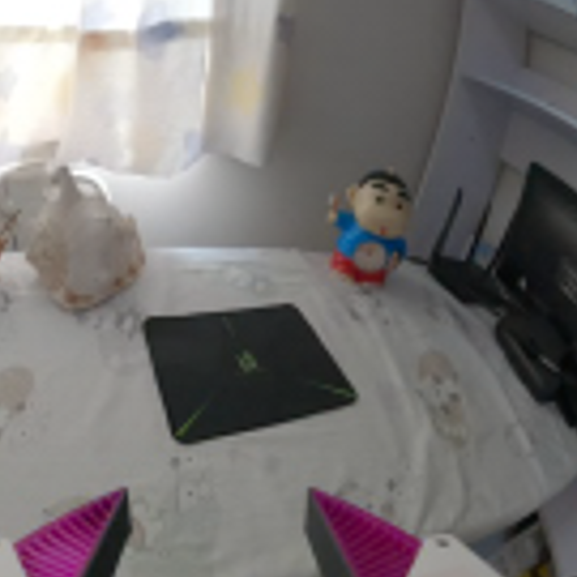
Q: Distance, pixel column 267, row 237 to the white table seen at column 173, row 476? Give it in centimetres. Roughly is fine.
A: 74 centimetres.
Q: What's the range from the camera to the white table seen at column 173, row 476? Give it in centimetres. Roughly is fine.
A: 33 centimetres.
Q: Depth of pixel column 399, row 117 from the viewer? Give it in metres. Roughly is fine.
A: 0.88 metres.
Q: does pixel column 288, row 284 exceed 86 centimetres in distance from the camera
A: No.
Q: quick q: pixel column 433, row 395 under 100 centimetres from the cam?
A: Yes.
